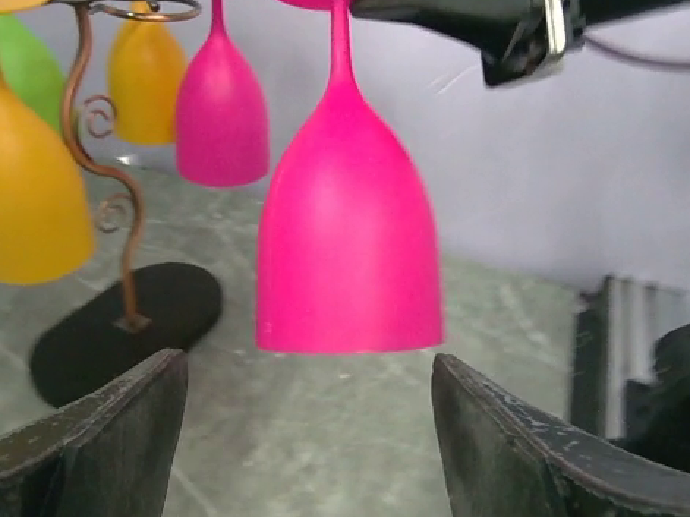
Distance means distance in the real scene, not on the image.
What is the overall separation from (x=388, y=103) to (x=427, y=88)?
51mm

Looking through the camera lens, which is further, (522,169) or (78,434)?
(522,169)

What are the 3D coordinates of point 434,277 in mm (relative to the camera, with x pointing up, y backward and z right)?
(-8, -239, 36)

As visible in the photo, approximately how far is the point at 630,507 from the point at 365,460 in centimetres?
44.4

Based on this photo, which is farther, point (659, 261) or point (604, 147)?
point (659, 261)

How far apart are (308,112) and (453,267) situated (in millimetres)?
277

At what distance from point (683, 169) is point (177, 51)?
542 mm

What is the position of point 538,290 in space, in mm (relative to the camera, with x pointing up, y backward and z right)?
(-40, -710, 235)

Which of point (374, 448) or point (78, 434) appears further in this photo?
point (374, 448)

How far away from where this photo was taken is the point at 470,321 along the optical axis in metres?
0.647

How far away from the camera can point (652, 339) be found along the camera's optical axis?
653 millimetres

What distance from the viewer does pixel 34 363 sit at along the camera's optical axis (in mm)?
508

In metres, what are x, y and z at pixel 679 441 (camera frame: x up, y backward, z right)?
(-0.137, -0.429, 0.249)

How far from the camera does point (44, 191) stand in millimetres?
348

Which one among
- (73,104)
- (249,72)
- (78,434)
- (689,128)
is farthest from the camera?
(689,128)

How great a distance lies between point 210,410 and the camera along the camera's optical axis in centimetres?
50.4

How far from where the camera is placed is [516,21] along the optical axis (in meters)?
0.271

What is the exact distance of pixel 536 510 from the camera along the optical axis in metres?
0.086

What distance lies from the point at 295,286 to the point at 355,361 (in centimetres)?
36.6

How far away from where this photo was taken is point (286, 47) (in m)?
0.731

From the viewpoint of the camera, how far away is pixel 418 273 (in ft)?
0.746

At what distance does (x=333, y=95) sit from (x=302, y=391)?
0.353 metres

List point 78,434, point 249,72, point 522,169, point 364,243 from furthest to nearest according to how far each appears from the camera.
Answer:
point 522,169 > point 249,72 > point 364,243 > point 78,434
